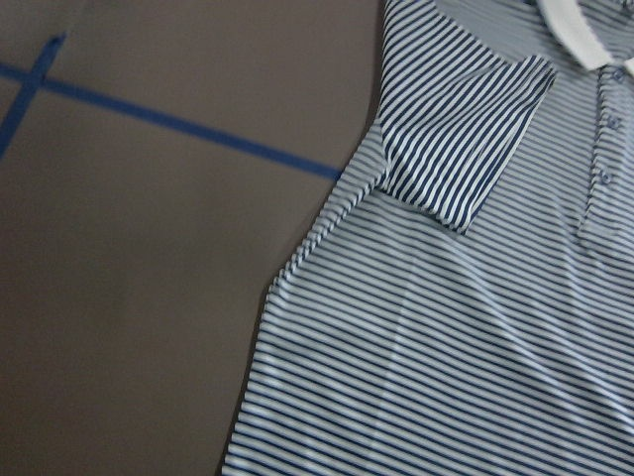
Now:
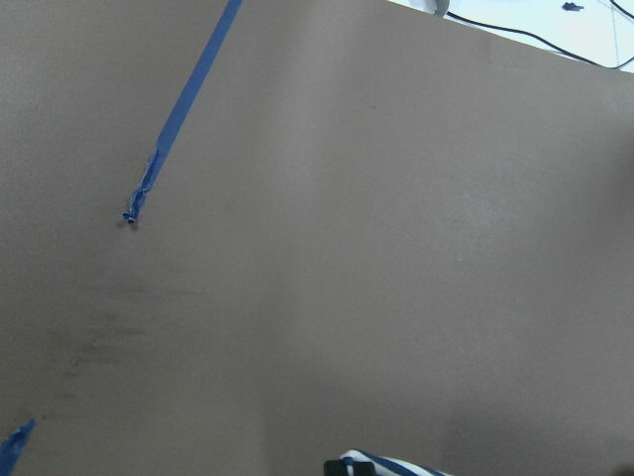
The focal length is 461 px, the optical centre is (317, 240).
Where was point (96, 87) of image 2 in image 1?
out of view
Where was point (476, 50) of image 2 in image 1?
out of view
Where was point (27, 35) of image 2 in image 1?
out of view
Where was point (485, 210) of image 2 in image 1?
out of view
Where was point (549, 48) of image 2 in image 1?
out of view
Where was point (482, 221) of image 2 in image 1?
out of view
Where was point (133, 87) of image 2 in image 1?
out of view
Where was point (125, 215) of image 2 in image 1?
out of view
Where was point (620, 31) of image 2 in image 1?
out of view
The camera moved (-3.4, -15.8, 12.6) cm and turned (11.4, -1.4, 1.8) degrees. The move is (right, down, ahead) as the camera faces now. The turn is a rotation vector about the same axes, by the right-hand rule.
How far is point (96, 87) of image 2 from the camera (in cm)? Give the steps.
In image 1: out of view, so can't triangulate
Estimated depth ≈ 29.4 cm
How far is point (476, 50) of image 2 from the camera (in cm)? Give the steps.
In image 1: out of view, so can't triangulate
Estimated depth ≈ 36.4 cm
